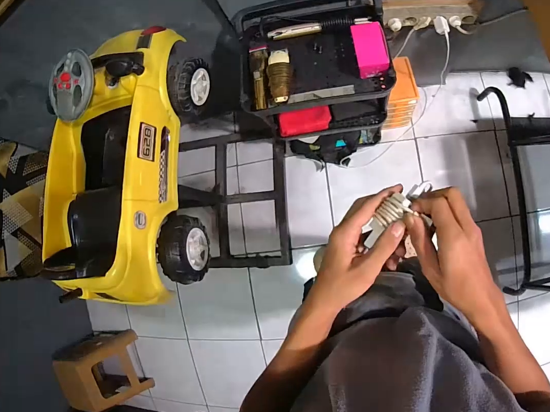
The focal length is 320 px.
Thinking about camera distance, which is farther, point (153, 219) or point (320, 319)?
point (153, 219)

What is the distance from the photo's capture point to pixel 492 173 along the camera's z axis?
1.116 metres

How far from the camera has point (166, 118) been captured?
677 mm

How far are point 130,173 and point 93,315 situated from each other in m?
1.547

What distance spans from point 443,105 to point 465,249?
46.35 inches

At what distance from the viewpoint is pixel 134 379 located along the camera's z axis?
4.576 ft

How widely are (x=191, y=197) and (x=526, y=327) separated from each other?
1690mm

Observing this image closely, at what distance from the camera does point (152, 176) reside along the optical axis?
63.1cm

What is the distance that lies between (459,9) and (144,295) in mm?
1035

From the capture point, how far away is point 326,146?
1.196m

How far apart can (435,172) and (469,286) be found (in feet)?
3.555

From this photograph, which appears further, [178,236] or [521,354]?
[178,236]

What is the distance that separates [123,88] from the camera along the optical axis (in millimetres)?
647

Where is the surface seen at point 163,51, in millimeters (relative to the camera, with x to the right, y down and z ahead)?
(-281, -359, 652)

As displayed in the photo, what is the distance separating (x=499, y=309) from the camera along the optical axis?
0.243 m

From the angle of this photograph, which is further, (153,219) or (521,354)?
(153,219)

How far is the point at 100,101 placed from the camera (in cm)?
68.0

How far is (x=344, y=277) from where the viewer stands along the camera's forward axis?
294 mm

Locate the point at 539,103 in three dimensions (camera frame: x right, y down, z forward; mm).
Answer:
(1222, -505, 1036)

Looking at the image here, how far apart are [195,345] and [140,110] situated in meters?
1.292

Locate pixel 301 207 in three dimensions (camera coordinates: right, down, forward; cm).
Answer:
(11.0, 0.7, 130.3)
